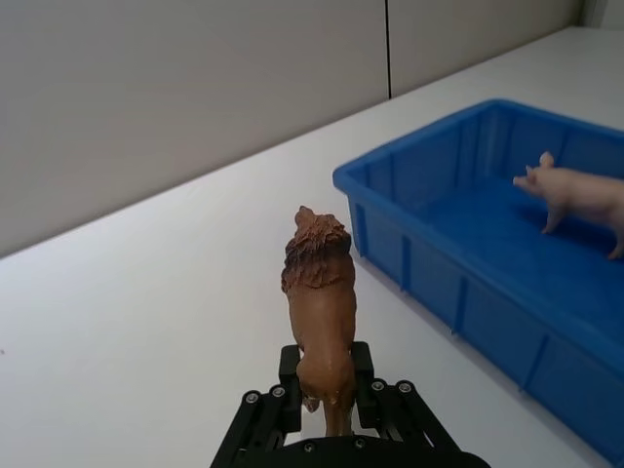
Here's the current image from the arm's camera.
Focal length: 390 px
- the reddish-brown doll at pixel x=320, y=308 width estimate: 3 centimetres.
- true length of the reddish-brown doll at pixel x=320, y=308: 8 centimetres.
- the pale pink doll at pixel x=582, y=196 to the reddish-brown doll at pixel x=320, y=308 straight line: 21 centimetres.
